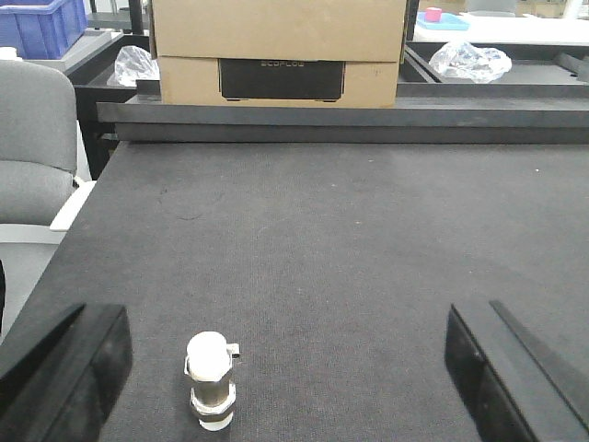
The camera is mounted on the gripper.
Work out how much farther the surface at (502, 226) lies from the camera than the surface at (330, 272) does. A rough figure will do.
My estimate is 11 centimeters.
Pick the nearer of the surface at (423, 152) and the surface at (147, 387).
Closer: the surface at (147, 387)
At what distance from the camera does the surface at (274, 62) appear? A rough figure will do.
The camera is 85 centimeters from the surface at (274, 62).
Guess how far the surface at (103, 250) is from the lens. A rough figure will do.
About 61 centimeters from the camera.
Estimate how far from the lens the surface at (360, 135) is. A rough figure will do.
It's about 92 centimeters away.
